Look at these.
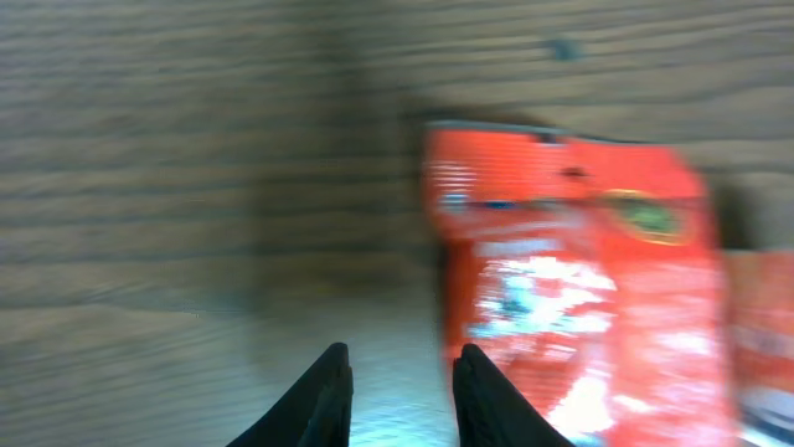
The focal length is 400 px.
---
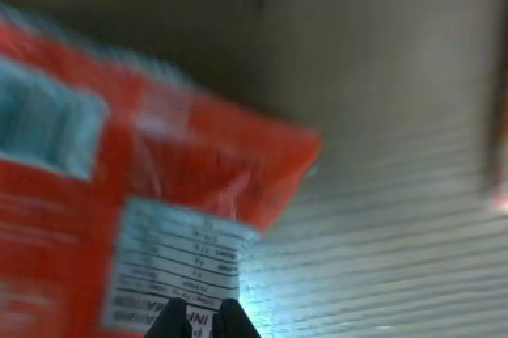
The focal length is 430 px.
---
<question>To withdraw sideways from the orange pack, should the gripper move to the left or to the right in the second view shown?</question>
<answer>right</answer>
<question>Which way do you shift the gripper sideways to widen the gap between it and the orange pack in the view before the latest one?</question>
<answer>left</answer>
